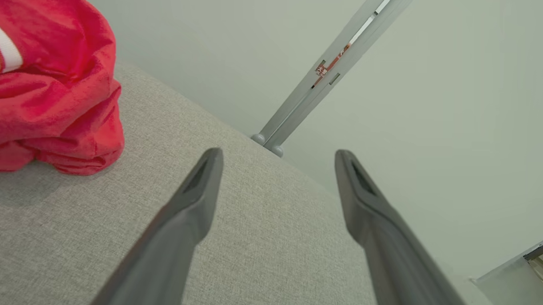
Input: Tell me how far into the scene the point at <75, 3> sits, measured from the camera. Tell me briefly.
Output: 205 mm.
Input: How far from the point at <422, 120> is the garment near <7, 71>? Answer in a sentence.
Output: That's roughly 808 mm.
Input: Measure the straight-line distance from the point at <29, 27> to the point at <278, 220>. Answer in a sentence.
Output: It's about 285 mm.
Input: How distant is the point at <270, 197> from the point at <245, 179>? Answer in a sentence.
Output: I'd say 41 mm.
